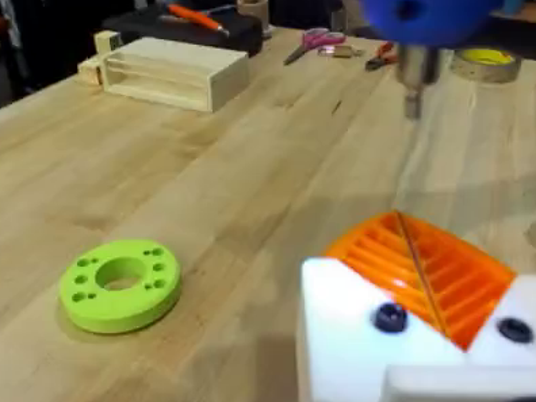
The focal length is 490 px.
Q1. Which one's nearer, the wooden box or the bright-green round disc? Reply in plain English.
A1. The bright-green round disc, I think.

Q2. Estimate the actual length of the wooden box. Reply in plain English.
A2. around 21.4cm

